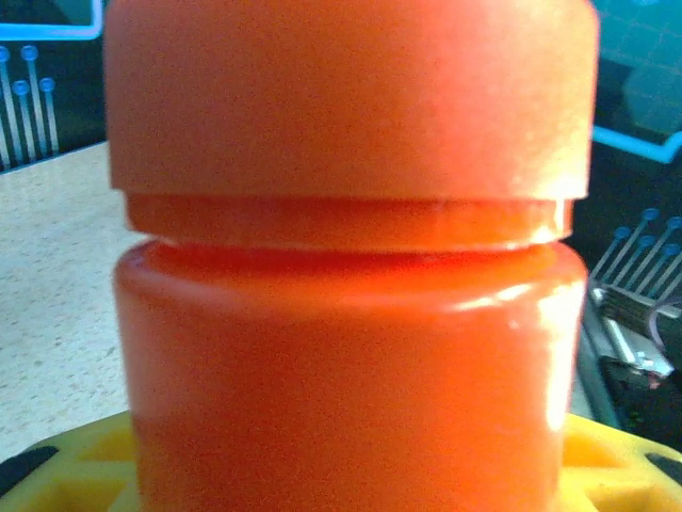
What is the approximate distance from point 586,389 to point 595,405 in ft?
0.067

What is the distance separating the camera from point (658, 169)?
56.1 centimetres

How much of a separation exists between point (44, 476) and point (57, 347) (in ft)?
1.038

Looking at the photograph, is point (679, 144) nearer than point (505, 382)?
No

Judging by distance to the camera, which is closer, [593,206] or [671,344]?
[671,344]

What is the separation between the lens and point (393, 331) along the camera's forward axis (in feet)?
0.139

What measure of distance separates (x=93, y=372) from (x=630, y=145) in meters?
0.672

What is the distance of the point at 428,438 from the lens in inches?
1.77

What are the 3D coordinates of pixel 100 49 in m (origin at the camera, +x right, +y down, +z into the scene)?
(-0.351, -0.300, 0.599)

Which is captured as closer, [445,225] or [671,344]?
[445,225]

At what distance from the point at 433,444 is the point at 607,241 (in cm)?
69.7

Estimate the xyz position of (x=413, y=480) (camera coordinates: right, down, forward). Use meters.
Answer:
(0.008, 0.025, 0.046)

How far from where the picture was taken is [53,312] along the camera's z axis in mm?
342

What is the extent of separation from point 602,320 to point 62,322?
62.2cm

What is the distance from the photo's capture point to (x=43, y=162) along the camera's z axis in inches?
21.29

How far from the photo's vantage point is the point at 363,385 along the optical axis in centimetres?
4.3

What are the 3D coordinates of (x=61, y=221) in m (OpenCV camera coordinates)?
(-0.303, -0.037, 0.445)

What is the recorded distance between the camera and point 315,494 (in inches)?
1.81

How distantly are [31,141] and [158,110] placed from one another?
647mm

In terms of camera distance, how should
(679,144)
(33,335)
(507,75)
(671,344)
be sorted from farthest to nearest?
(679,144) > (671,344) > (33,335) > (507,75)

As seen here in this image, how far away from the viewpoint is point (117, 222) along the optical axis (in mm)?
470

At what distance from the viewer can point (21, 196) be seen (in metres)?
0.466

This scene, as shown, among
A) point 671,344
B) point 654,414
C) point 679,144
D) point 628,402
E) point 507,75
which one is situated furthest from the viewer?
point 679,144
